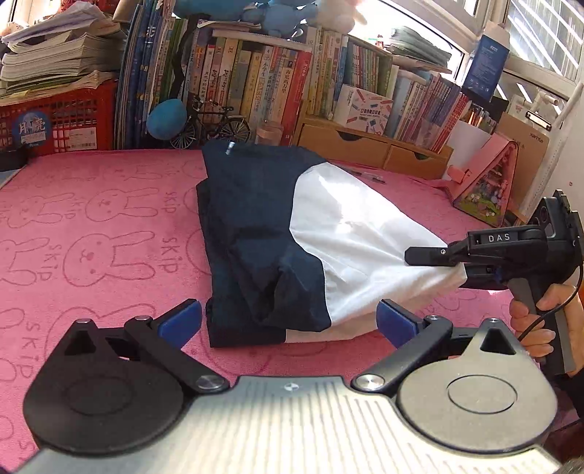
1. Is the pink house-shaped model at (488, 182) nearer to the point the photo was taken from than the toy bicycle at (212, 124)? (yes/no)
No.
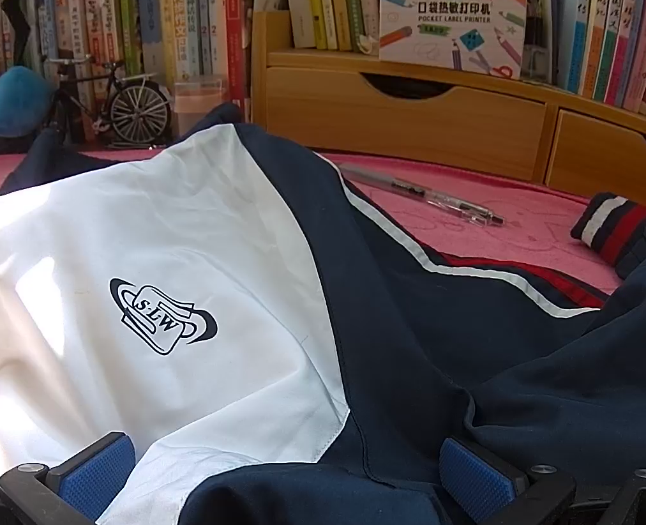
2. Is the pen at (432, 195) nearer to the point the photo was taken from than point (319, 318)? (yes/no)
No.
